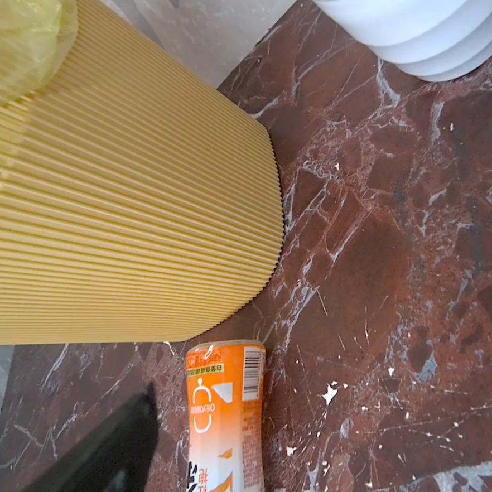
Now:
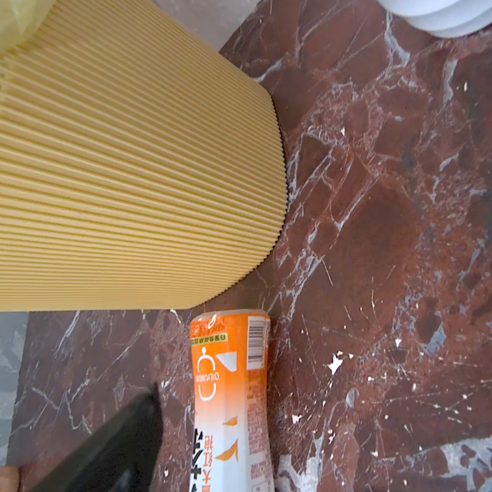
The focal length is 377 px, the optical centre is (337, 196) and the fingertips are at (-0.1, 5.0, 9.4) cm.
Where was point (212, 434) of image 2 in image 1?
[206, 467]
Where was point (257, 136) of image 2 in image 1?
[254, 171]
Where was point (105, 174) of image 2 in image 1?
[111, 210]
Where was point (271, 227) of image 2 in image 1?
[268, 258]
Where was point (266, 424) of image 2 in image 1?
[260, 456]
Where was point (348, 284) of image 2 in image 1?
[343, 314]
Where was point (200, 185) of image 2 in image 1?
[199, 218]
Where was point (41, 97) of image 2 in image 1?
[55, 138]
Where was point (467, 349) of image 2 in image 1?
[457, 377]
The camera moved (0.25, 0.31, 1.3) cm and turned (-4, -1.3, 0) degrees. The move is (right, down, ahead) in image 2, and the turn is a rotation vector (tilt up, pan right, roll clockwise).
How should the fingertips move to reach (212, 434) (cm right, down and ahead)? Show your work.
Same point in image 1: (206, 467)
Lens distortion: small
Without the rotation = (206, 467) rotated by (4, 1.3, 0) degrees = (221, 427)
Parallax in x = 221 - 212 = 9 px, too small to triangulate
Estimated depth ≈ 24.6 cm
Right of the camera ≈ -8.1 cm
Down from the camera ≈ 14.5 cm
Offset = (right, down, depth) - fingertips = (-8.1, 14.5, 24.6) - (-0.1, 5.0, 9.4) = (-8.0, 9.5, 15.2) cm
Between the fingers? no
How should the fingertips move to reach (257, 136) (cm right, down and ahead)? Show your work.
Same point in image 1: (254, 171)
Lens distortion: small
Without the rotation = (254, 171) rotated by (4, 1.3, 0) degrees = (262, 145)
Parallax in y = 145 - 136 = 9 px, too small to triangulate
Estimated depth ≈ 32.4 cm
Right of the camera ≈ -6.8 cm
Down from the camera ≈ -4.8 cm
Offset = (right, down, depth) - fingertips = (-6.8, -4.8, 32.4) - (-0.1, 5.0, 9.4) = (-6.7, -9.8, 23.0) cm
Between the fingers? no
